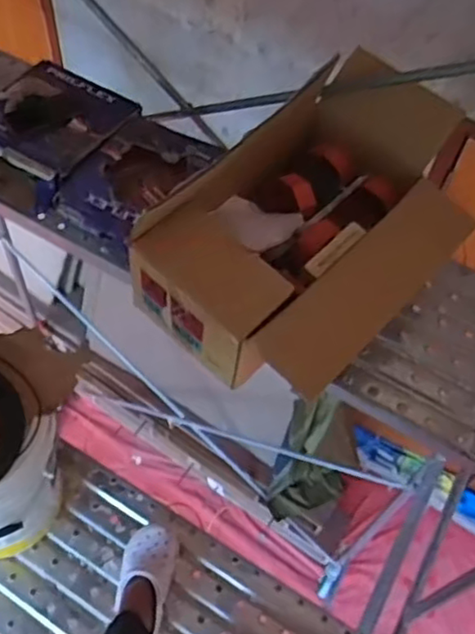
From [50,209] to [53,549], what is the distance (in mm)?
695

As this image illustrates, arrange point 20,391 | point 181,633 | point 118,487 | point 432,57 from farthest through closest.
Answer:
point 432,57
point 118,487
point 181,633
point 20,391

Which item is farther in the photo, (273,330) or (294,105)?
(294,105)

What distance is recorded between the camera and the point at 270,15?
6.897 feet

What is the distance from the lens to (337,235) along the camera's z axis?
44.39 inches

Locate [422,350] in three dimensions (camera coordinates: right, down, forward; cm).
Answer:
(32.7, 5.8, 118.0)

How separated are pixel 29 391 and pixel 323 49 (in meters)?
1.494

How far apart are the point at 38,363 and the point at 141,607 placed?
1.620 ft

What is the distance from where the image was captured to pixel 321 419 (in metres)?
2.638

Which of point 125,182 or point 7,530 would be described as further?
point 125,182

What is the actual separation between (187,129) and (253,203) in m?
0.344

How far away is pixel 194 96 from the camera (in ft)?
8.326

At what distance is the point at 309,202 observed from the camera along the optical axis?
1224mm

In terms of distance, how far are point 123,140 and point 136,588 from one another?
34.11 inches

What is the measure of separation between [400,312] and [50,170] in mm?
705

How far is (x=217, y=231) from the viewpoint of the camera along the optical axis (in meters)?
1.010

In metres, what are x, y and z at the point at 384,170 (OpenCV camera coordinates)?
(0.270, -0.272, 1.212)

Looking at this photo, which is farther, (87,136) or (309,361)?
(87,136)

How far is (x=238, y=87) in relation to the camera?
238.5 cm

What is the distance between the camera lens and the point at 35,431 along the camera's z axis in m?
1.089

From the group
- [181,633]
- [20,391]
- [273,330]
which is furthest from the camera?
[181,633]

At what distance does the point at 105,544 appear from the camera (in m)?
1.360

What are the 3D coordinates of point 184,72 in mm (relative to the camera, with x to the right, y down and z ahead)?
(-205, -938, 2471)
